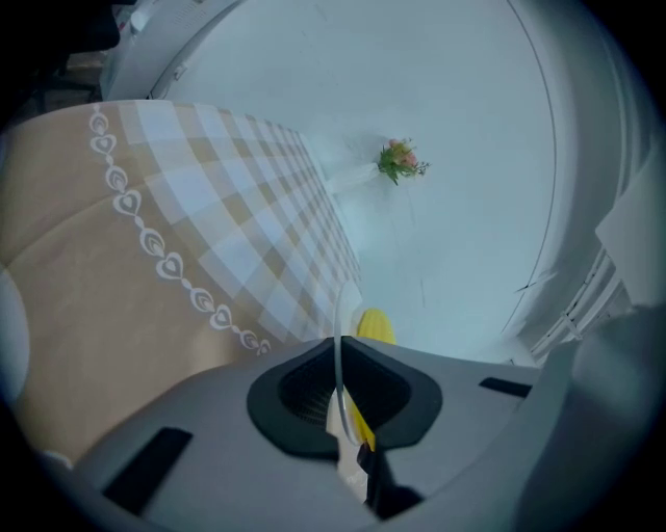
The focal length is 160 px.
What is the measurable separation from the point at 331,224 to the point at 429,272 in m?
0.672

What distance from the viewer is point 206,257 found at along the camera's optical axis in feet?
0.317

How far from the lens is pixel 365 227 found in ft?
2.318

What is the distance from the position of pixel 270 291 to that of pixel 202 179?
124 mm

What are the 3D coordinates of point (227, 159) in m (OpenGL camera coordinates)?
(-0.122, 0.113, -0.136)

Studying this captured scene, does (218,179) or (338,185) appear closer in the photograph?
(218,179)

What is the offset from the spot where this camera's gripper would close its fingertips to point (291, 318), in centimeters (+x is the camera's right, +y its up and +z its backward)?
(-5.9, -1.3, -6.0)

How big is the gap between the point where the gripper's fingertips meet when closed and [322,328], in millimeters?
131

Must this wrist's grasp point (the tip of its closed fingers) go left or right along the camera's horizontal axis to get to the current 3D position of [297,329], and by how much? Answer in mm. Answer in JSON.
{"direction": "left", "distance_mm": 54}

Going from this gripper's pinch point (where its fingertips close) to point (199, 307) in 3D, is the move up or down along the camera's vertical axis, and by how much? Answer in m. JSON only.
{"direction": "up", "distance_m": 0.023}

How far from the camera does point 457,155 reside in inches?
18.10

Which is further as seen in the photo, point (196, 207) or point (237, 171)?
point (237, 171)

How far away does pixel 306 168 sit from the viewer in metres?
0.401

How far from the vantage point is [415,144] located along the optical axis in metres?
0.473

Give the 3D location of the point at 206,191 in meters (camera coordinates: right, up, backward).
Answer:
(-0.113, 0.060, -0.106)

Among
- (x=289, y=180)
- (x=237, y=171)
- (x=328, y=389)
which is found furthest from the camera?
(x=289, y=180)

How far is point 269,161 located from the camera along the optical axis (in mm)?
220

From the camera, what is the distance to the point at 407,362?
6.6 cm

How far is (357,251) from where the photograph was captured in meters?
0.766

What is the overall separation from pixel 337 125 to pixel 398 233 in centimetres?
52.3

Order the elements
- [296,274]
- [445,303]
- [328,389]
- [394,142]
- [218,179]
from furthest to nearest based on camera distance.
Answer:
[445,303] > [394,142] > [296,274] > [218,179] > [328,389]

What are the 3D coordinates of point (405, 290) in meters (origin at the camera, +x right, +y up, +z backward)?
(0.424, -0.183, -0.913)

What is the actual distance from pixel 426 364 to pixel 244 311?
0.131m

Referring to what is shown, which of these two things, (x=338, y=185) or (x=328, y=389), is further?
(x=338, y=185)

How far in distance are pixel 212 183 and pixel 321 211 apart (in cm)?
30.6

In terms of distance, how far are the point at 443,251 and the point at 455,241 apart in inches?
3.15

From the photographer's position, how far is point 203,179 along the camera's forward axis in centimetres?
10.4
